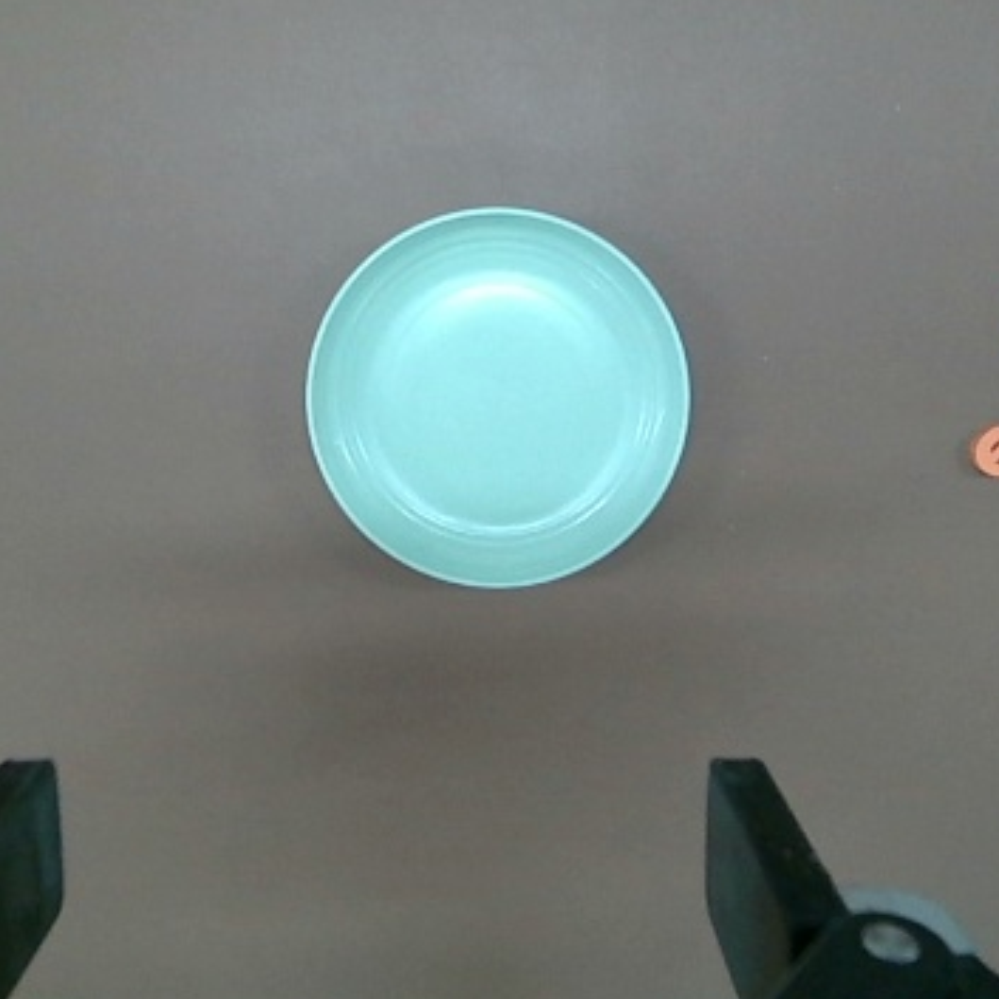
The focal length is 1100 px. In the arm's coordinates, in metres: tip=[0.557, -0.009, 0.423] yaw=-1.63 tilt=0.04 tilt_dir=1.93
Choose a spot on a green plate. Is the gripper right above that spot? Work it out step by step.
Green plate: at (499, 397)
Where the gripper would land: (469, 402)
Gap right in the image: about 0.016 m
Gap up in the image: about 0.003 m
Image right, in the arm's axes = (cos(yaw), sin(yaw)) = (cos(-1.63), sin(-1.63)) = (-0.059, -0.998)
Image up, in the arm's axes = (-sin(yaw), cos(yaw)) = (0.998, -0.059)
Move = gap right * image right + gap up * image up = 0.016 * (-0.059, -0.998) + 0.003 * (0.998, -0.059) = (0.002, -0.016) m
Goal = tip + move = (0.557, -0.009) + (0.002, -0.016) = (0.559, -0.025) m
Distance to move = sqrt(0.002^2 + (-0.016)^2) = 0.016 m
Lined up (within 0.02 m)? 0.016 < 0.02, so yes
